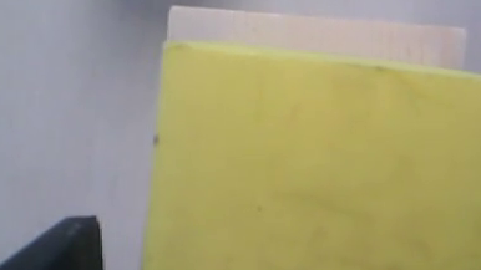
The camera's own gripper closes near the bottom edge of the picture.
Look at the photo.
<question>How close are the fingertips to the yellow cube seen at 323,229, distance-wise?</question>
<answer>0.020 m.</answer>
